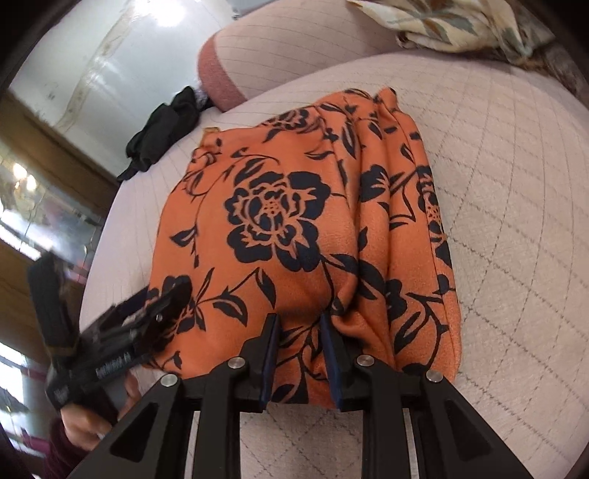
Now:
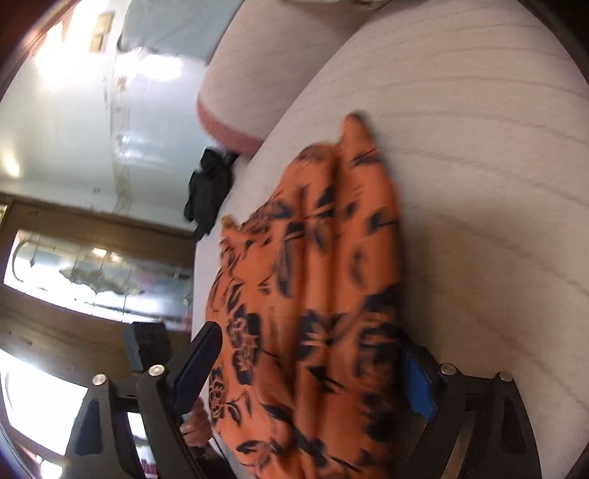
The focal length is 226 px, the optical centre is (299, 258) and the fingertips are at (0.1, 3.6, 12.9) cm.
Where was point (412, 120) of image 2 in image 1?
[422, 112]
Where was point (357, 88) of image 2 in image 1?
[378, 83]
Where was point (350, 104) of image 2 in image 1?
[371, 89]
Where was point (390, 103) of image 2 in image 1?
[408, 99]
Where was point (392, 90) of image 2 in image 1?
[411, 93]
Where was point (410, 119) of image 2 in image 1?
[420, 111]
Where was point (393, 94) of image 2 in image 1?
[412, 95]
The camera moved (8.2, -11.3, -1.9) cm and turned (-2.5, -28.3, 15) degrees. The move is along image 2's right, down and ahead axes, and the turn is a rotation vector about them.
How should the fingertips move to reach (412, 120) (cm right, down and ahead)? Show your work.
Match in image 1: (422, 112)
Lens distortion: too large to triangulate
Estimated depth ≈ 11.9 cm
Right of the camera ≈ 7.8 cm
Down from the camera ≈ -9.4 cm
From the fingertips = (right, down, depth) - fingertips = (7.8, -9.4, 11.9) - (0.1, 3.6, 12.9) = (7.7, -13.0, -1.0) cm
Would closing now pinch that exact spot? no
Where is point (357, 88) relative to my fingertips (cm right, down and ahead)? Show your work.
Match in image 1: (378, 83)
Lens distortion: too large to triangulate
Estimated depth ≈ 19.0 cm
Right of the camera ≈ 6.4 cm
Down from the camera ≈ -18.5 cm
From the fingertips = (right, down, depth) - fingertips = (6.4, -18.5, 19.0) - (0.1, 3.6, 12.9) = (6.3, -22.1, 6.1) cm
Would closing now pinch that exact spot? no
